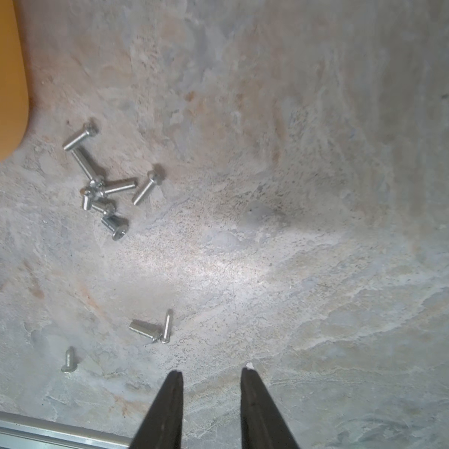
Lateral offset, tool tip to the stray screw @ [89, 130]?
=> 7.2 cm left
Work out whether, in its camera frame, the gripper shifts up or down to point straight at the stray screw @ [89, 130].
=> Up
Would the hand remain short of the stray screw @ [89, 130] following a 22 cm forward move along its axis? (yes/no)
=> No
